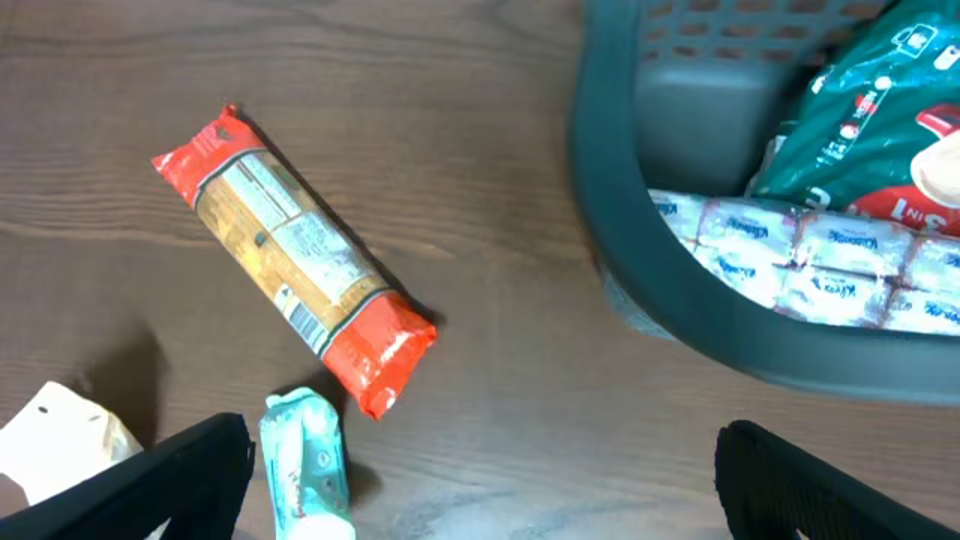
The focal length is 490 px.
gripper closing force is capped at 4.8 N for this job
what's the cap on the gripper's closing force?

the closing force is capped at 4.8 N.

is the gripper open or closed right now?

it's open, with its two fingers spread wide apart.

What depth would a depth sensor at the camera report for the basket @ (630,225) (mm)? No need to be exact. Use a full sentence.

The basket @ (630,225) appears at a camera distance of 132 mm.

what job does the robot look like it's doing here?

packing groceries into a container

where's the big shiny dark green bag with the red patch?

inside the basket

